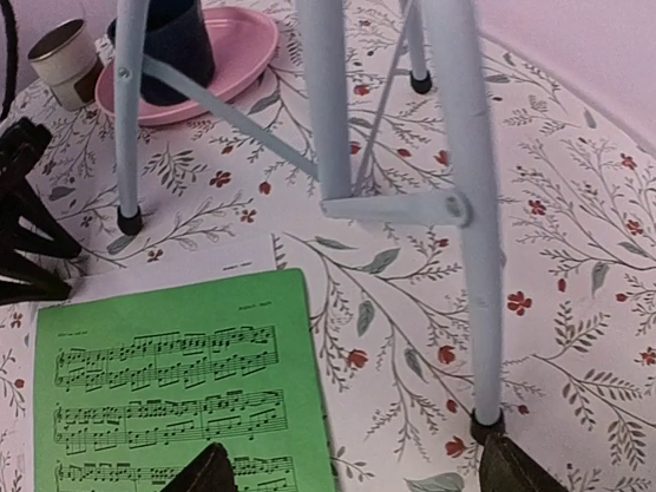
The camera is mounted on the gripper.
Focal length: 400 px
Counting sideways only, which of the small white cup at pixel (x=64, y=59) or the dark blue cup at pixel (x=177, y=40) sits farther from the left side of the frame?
the dark blue cup
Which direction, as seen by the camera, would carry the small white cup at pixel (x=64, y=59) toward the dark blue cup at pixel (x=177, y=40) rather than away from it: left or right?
right
